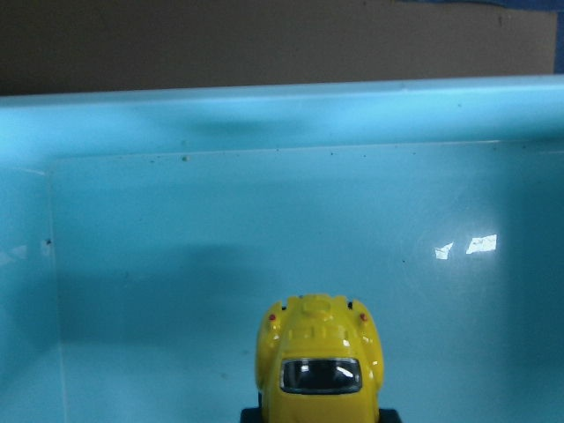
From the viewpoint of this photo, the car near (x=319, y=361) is 0.125 m away.
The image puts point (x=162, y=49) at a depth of 0.226 m.
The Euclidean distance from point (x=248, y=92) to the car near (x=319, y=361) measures 0.087 m.
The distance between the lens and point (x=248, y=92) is 0.130 m.
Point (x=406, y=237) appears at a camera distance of 0.232 m.
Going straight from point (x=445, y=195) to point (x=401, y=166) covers 0.030 m.
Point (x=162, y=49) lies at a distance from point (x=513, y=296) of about 0.243 m.
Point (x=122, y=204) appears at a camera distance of 0.228 m.
